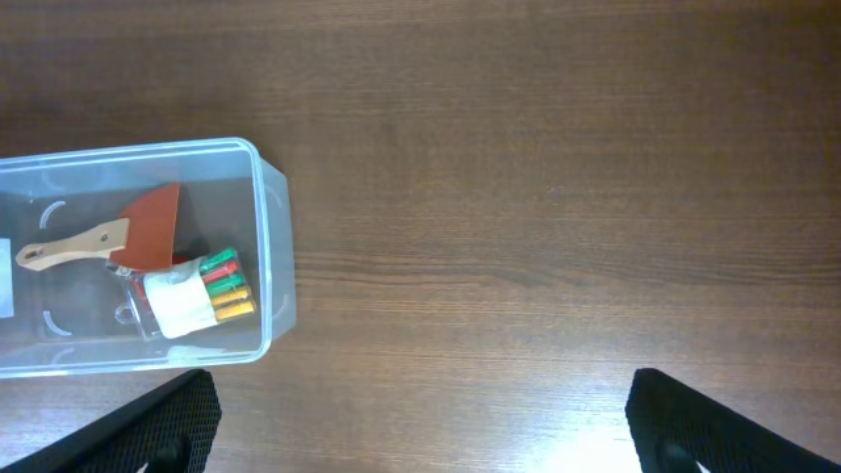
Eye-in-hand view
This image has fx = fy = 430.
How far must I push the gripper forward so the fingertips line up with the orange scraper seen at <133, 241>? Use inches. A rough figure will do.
12 in
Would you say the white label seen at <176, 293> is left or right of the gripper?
left
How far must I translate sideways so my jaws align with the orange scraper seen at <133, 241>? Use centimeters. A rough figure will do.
29 cm to the left
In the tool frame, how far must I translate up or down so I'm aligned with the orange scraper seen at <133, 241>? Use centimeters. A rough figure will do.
11 cm down
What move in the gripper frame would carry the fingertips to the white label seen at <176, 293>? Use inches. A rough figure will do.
9 in to the left, 6 in down and 11 in forward
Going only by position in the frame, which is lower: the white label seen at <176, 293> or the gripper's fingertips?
the gripper's fingertips
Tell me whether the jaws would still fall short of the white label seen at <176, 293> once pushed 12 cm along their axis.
yep
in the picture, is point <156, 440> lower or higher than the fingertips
lower
